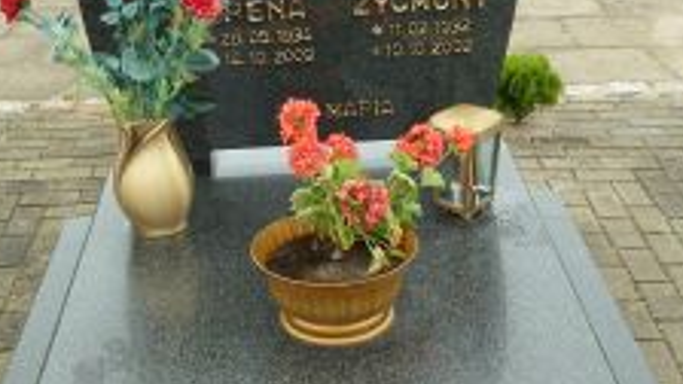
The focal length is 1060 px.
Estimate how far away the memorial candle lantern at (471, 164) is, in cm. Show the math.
Opposite edges: (465, 103), (465, 220)
Physical span ≈ 28.6 cm
Apparent span = 220 - 103 = 117 px
Distance = focal length * physical span / apparent span = 1060 * 28.6 / 117 = 259.1 cm
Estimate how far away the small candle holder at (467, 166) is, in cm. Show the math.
Opposite edges: (465, 103), (465, 220)
Physical span ≈ 28.6 cm
Apparent span = 220 - 103 = 117 px
Distance = focal length * physical span / apparent span = 1060 * 28.6 / 117 = 259.1 cm
